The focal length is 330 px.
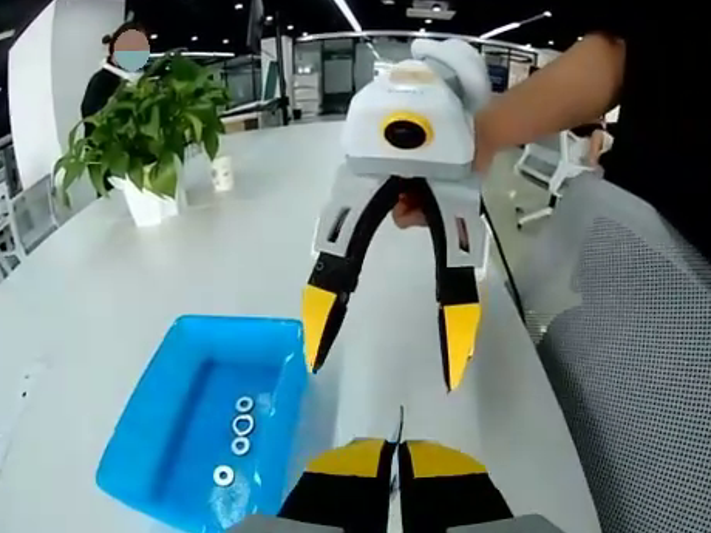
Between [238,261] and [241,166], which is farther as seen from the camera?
[241,166]

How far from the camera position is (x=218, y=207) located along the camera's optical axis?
619 mm

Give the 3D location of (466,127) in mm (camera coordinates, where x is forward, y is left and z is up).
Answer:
(158, -57, 76)

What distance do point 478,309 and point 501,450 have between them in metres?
0.112

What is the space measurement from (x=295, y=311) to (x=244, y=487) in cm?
19.0

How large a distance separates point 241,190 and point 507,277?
0.584 m

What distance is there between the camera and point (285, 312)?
335 millimetres

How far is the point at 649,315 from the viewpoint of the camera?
7.00 inches

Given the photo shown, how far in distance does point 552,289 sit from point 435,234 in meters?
0.199

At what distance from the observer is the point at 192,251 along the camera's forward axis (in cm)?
46.9

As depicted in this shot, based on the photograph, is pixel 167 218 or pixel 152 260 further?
pixel 167 218

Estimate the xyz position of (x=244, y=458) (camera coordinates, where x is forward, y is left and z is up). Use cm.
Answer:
(19.4, 8.3, -13.3)

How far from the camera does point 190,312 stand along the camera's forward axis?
0.343m

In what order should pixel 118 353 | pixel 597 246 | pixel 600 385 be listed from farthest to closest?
1. pixel 118 353
2. pixel 597 246
3. pixel 600 385

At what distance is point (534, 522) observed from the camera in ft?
0.144

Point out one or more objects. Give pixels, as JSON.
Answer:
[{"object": "person", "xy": [125, 54]}, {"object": "mesh chair", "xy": [682, 385]}]

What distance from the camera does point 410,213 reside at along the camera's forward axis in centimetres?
23.2

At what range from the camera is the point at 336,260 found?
194 mm
